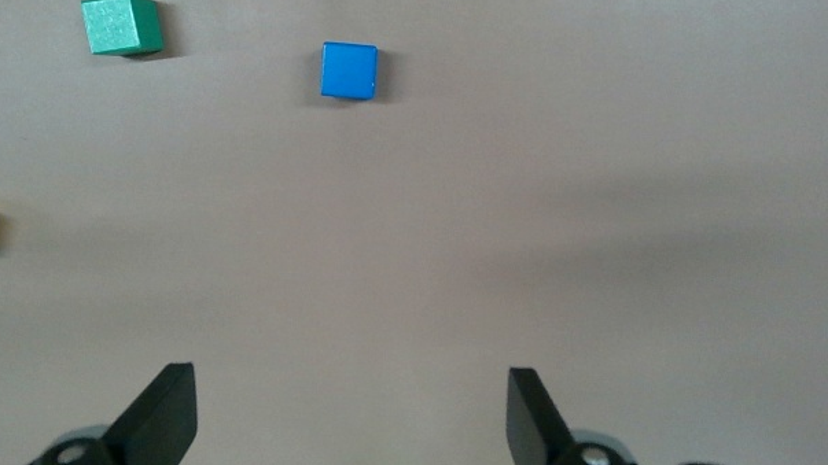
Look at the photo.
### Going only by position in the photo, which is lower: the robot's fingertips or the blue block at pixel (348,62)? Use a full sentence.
The robot's fingertips are lower in the photo.

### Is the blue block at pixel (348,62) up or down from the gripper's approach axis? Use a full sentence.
In the gripper's frame, the vertical direction toward the blue block at pixel (348,62) is up.

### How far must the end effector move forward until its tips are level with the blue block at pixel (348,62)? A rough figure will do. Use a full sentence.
Measured along the approach axis, the fingertips are short of the blue block at pixel (348,62) by 0.34 m.

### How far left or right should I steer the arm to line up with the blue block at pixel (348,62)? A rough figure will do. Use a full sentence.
The sideways correction needed to align the end effector with the blue block at pixel (348,62) is 0.03 m left.

